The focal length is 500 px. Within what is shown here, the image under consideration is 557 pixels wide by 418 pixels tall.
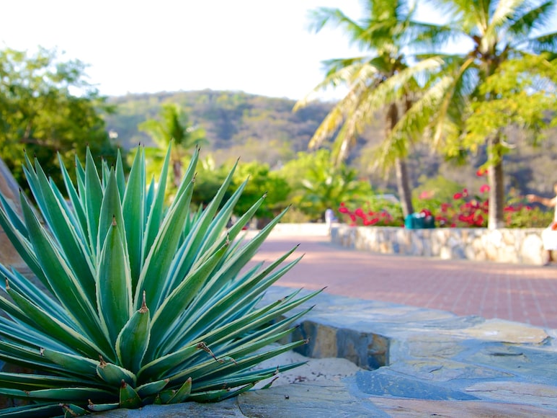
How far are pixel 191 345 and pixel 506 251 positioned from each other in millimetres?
10057

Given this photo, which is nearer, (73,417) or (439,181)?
(73,417)

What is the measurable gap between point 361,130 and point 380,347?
1295cm

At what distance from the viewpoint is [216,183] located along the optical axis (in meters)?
33.7

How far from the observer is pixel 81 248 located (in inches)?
68.2

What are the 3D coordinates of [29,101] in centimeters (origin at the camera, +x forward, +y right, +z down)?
(1985, -1012, -435)

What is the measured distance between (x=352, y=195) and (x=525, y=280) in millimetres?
27210

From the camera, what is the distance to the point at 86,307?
1.65 meters

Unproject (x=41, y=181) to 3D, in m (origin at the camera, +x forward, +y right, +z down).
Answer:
(1.76, -0.85, -0.10)

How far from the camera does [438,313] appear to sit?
358 centimetres

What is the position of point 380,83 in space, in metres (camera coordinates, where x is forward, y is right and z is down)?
(15.26, 3.09, -3.83)

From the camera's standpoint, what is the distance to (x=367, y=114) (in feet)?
47.7

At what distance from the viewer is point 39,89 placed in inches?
797

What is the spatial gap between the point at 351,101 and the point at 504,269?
763 cm

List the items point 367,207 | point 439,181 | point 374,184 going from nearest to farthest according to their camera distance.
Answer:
point 367,207, point 439,181, point 374,184

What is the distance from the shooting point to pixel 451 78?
41.1 feet

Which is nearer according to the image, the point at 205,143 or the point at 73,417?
the point at 73,417

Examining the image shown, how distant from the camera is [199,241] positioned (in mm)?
2003

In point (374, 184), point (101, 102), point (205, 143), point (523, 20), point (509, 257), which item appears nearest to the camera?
point (509, 257)

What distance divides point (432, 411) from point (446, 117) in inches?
520

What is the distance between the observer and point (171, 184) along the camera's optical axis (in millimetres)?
30700

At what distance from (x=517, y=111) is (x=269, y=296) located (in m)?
8.81

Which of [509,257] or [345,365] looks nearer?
[345,365]
